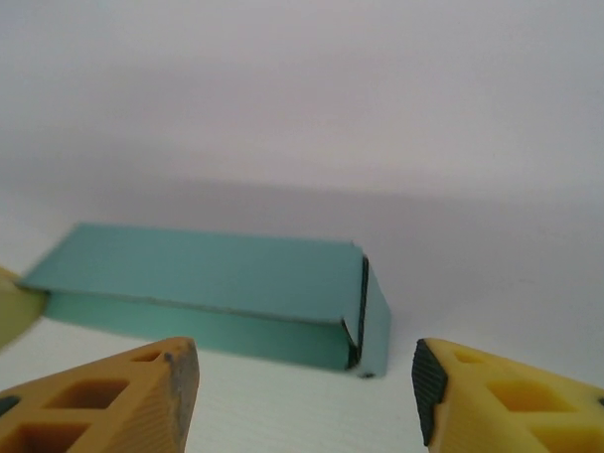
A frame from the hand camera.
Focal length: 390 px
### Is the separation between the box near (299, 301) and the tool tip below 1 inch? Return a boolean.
False

